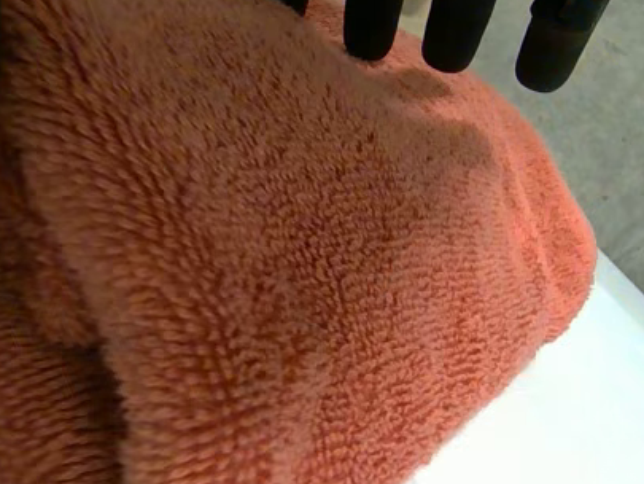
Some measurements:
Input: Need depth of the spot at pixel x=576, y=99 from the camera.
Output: The spot at pixel x=576, y=99 appears at a camera distance of 67.7 centimetres.
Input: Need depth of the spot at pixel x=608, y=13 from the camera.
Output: The spot at pixel x=608, y=13 appears at a camera distance of 66.5 centimetres.
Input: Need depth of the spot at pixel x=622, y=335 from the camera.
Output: The spot at pixel x=622, y=335 appears at a camera distance of 41.0 centimetres.
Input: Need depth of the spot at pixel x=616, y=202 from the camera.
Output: The spot at pixel x=616, y=202 appears at a camera distance of 64.7 centimetres.
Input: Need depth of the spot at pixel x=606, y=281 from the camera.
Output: The spot at pixel x=606, y=281 appears at a camera distance of 54.0 centimetres.
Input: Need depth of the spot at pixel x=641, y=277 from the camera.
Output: The spot at pixel x=641, y=277 appears at a camera distance of 62.9 centimetres.
